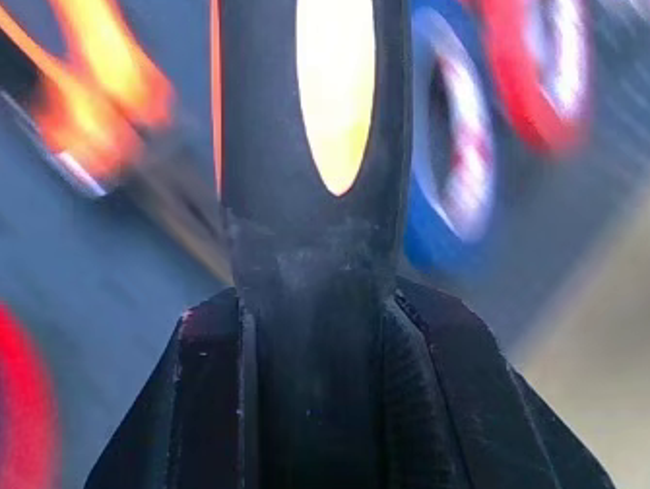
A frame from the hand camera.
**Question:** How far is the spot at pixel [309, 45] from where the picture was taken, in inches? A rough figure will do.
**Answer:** 3in

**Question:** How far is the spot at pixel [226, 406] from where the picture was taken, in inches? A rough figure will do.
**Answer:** 3in

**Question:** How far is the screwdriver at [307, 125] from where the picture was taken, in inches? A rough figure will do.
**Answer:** 3in

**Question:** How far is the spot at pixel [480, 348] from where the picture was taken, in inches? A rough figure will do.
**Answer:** 3in

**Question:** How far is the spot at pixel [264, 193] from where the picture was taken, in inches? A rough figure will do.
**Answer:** 3in

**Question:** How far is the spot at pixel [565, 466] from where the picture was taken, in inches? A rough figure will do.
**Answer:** 3in

